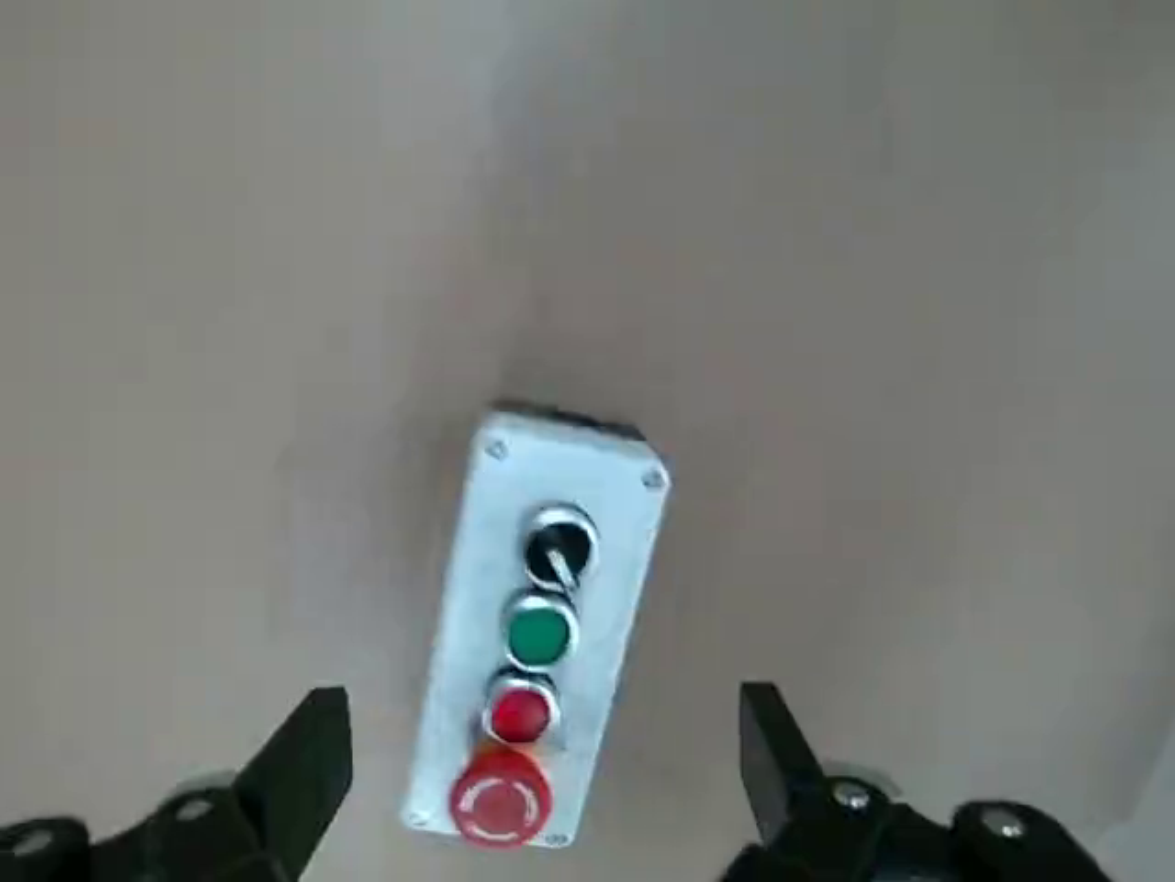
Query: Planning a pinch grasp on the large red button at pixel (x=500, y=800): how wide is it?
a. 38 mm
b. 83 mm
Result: a.
